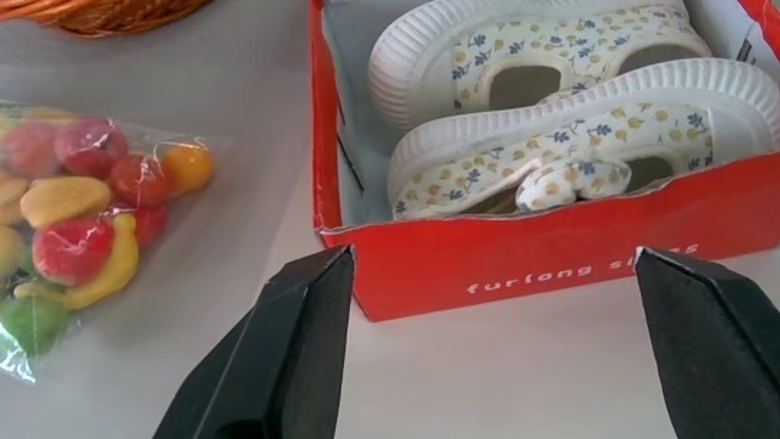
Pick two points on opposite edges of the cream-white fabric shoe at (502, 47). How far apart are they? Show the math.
Physical size: about 14.5 cm
Opposite edges: (368, 75), (686, 9)
Size in pixels = sqrt((686 - 368)^2 + (75 - 9)^2) = 325 px
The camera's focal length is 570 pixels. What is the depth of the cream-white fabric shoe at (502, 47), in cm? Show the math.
Depth = focal length * physical size / size in pixels = 570 * 14.5 / 325 = 25.4 cm
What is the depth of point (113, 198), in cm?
28.0
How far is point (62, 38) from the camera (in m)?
0.413
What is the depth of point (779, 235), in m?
0.231
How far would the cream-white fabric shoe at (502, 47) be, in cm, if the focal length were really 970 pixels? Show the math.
Depth = focal length * physical size / size in pixels = 970 * 14.5 / 325 = 43.3 cm
